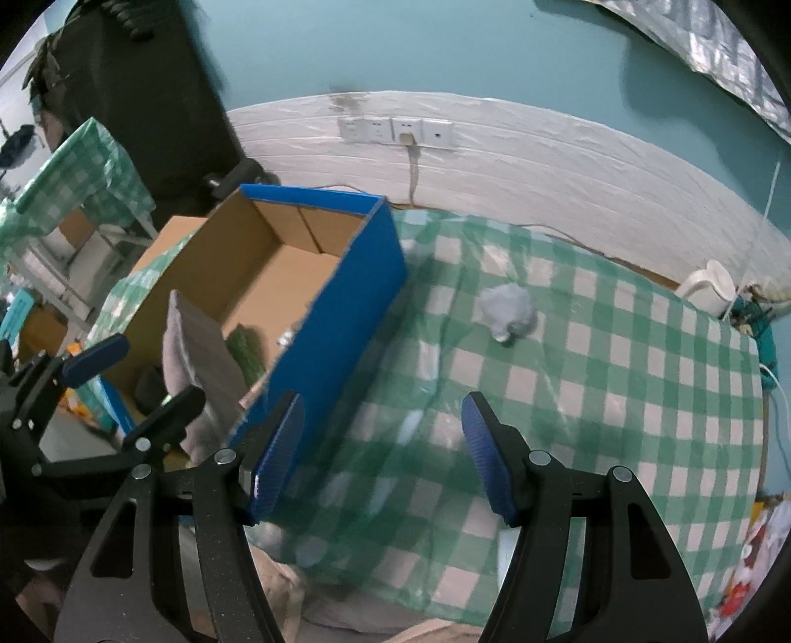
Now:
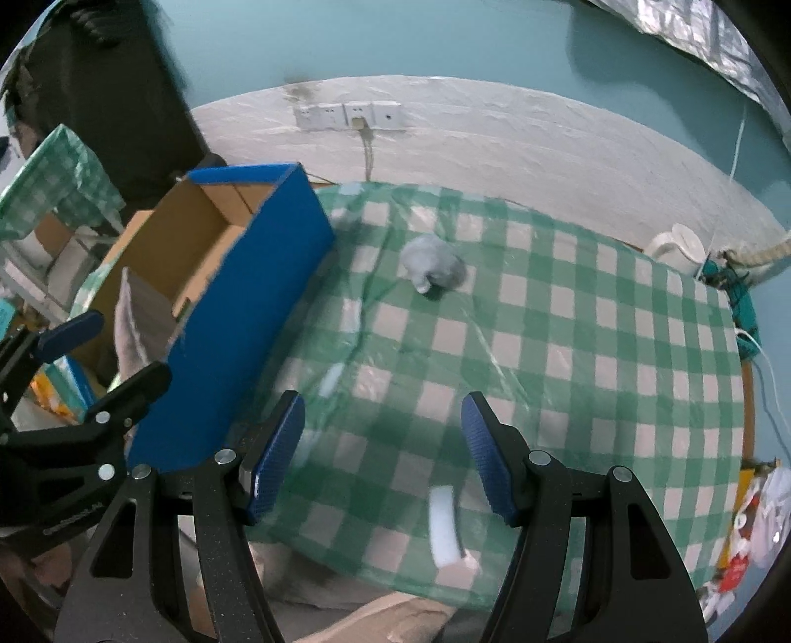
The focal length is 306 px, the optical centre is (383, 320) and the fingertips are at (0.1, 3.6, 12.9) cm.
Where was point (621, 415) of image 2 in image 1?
[661, 459]
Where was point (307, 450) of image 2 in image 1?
[384, 497]
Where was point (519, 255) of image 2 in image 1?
[585, 303]
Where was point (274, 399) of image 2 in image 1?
[348, 445]
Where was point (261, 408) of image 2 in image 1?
[333, 454]
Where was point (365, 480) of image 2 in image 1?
[439, 525]
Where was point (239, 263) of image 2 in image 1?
[327, 304]
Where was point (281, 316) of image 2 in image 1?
[354, 356]
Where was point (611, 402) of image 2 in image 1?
[654, 447]
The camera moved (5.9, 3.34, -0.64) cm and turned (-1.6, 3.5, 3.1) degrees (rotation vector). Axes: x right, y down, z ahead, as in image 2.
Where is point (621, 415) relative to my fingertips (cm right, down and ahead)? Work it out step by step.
In image 1: (661, 459)
Lens distortion: too large to triangulate
Depth by eye ≈ 22.9 cm
Right of the camera ≈ 24.2 cm
Down from the camera ≈ 9.7 cm
From the fingertips = (right, down, depth) - fingertips = (24.2, 9.7, 22.9) - (0.1, 3.6, 12.9) = (24.1, 6.1, 10.0) cm
Is that point where the fingertips would close? no
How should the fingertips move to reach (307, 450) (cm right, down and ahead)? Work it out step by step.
In image 1: (384, 497)
Lens distortion: too large to triangulate
Depth by eye ≈ 24.3 cm
Right of the camera ≈ -6.5 cm
Down from the camera ≈ 11.3 cm
From the fingertips = (right, down, depth) - fingertips = (-6.5, 11.3, 24.3) - (0.1, 3.6, 12.9) = (-6.6, 7.7, 11.4) cm
Is that point where the fingertips would close? no
